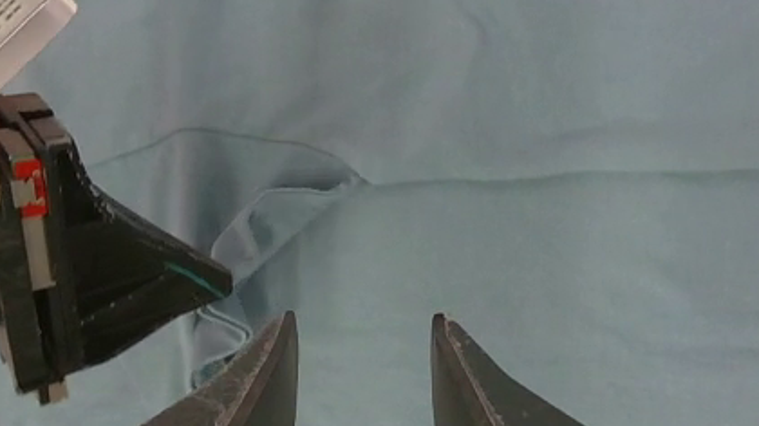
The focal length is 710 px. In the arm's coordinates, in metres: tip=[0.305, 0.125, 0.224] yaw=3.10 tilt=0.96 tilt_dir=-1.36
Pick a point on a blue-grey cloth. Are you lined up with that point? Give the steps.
Blue-grey cloth: pixel (620, 121)
Going straight down, the gripper lands at: (512, 298)
Gap right in the image ≈ 0.053 m
Gap up in the image ≈ 0.083 m
Image right, in the arm's axes = (cos(yaw), sin(yaw)) = (cos(3.10), sin(3.10)) = (-0.999, 0.042)
Image up, in the arm's axes = (-sin(yaw), cos(yaw)) = (-0.042, -0.999)
Move = gap right · image right + gap up · image up = 0.053 · (-0.999, 0.042) + 0.083 · (-0.042, -0.999) = (-0.056, -0.081) m
Goal = tip + move = (0.305, 0.125) + (-0.056, -0.081) = (0.249, 0.044) m
Length of the move = √((-0.056)² + (-0.081)²) = 0.098 m
Lined up (within 0.02 m)? 0.098 ≥ 0.02, so no
